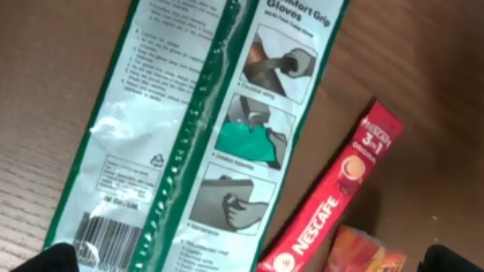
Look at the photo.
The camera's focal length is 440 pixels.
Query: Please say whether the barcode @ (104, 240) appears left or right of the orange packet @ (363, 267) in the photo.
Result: Left.
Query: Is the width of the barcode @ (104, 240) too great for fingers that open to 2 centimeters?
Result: Yep.
